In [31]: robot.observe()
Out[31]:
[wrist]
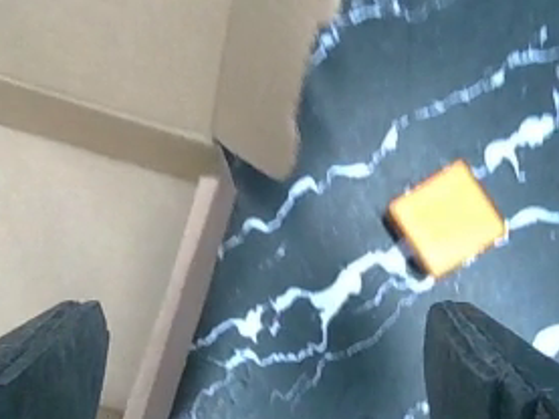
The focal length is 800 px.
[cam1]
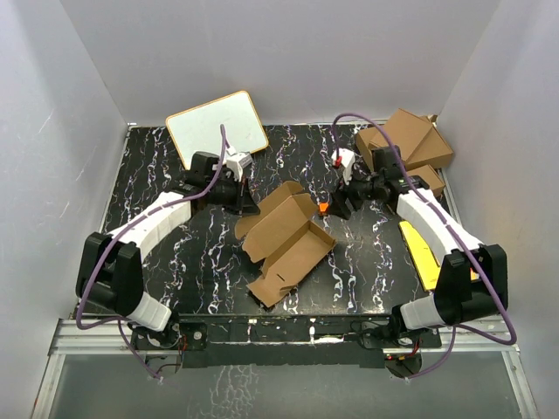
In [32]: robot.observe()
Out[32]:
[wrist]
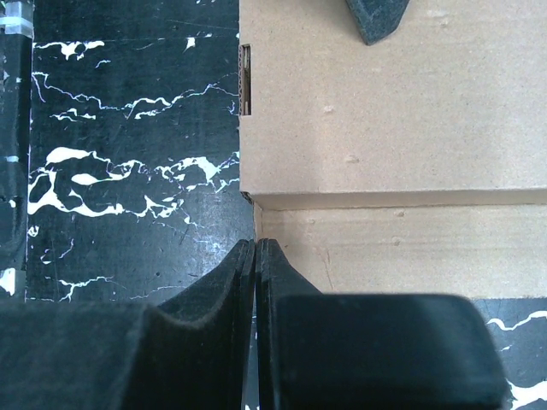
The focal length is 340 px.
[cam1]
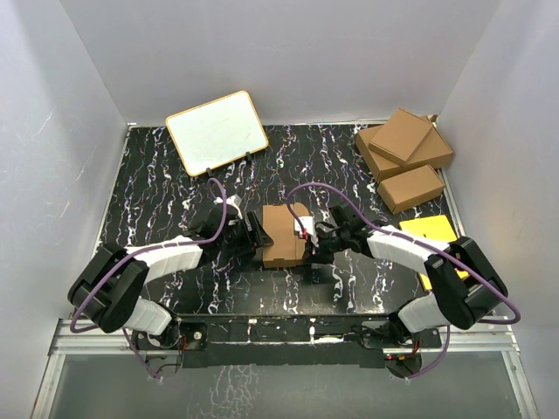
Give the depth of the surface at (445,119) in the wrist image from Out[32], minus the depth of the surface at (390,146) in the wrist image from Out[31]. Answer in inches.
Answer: -6.4 inches.
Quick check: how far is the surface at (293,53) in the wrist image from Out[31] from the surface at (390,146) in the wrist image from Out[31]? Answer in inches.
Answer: ~4.2 inches.
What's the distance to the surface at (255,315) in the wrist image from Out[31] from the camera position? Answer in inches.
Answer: ~11.4 inches.
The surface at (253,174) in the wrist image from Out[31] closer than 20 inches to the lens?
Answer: Yes.
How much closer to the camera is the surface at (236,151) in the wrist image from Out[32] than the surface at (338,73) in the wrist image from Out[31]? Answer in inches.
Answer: 4.1 inches.
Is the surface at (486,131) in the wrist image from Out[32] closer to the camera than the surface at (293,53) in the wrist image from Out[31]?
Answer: Yes.
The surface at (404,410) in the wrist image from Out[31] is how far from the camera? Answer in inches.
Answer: ~11.0 inches.
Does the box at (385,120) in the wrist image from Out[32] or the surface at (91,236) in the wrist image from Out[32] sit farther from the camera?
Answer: The surface at (91,236) in the wrist image from Out[32].
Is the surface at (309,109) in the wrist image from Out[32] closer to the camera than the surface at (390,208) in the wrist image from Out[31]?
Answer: Yes.
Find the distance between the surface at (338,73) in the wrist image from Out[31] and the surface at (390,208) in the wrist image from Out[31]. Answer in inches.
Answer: ~2.4 inches.
